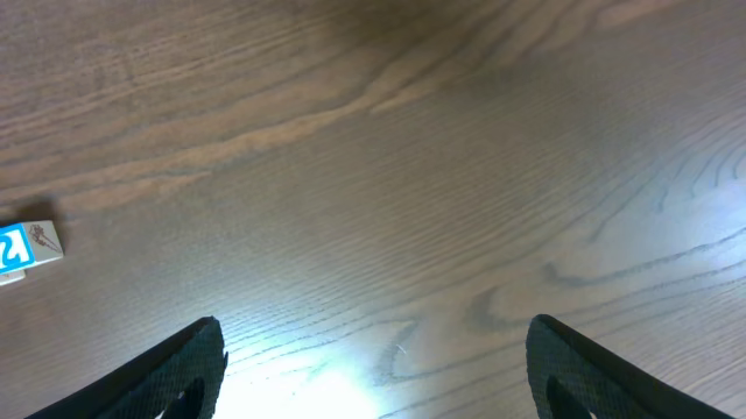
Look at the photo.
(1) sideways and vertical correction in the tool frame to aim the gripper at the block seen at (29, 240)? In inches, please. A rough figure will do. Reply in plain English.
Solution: The alignment correction needed for the block seen at (29, 240) in the gripper's frame is 9 in to the left and 2 in down.
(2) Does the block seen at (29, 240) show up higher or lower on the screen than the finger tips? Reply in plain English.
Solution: In the image, the block seen at (29, 240) appears higher than the finger tips.
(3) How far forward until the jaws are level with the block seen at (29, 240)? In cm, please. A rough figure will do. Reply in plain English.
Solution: The remaining forward travel before the fingers are even with the block seen at (29, 240) is 15 cm.
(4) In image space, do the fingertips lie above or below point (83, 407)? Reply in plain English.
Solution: In the frame, the fingertips are above point (83, 407).
